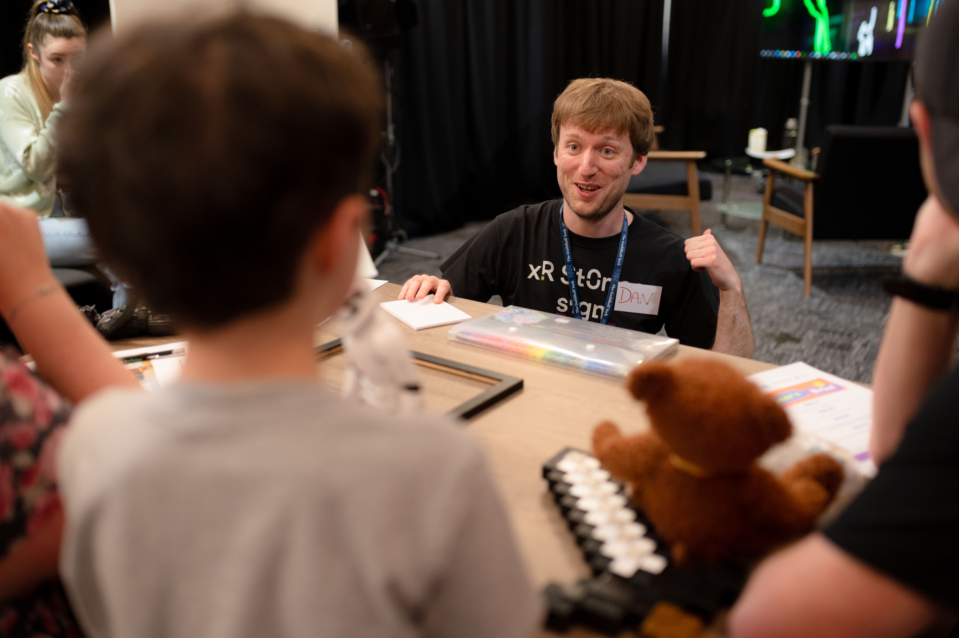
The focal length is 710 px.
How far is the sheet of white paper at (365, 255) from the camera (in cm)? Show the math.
Opposite edges: (360, 236), (377, 276)
Physical size ≈ 8.6 cm
Apparent size = √((377 − 360)² + (276 − 236)²) = 43 px
Distance = focal length × physical size ÷ apparent size = 710 × 8.6 ÷ 43 = 142.0 cm
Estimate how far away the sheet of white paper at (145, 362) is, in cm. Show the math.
Opposite edges: (113, 353), (186, 343)
Physical size ≈ 12.4 cm
Apparent size = √((186 − 113)² + (353 − 343)²) = 74 px
Distance = focal length × physical size ÷ apparent size = 710 × 12.4 ÷ 74 = 119.0 cm
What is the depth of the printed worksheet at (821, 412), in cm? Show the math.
Opposite edges: (750, 376), (869, 436)
Physical size ≈ 19.1 cm
Apparent size = √((869 − 750)² + (436 − 376)²) = 133 px
Distance = focal length × physical size ÷ apparent size = 710 × 19.1 ÷ 133 = 102.0 cm
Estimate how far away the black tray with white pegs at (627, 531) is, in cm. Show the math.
Opposite edges: (546, 586), (743, 586)
Physical size ≈ 18.5 cm
Apparent size = 743 − 546 = 197 px
Distance = focal length × physical size ÷ apparent size = 710 × 18.5 ÷ 197 = 66.7 cm
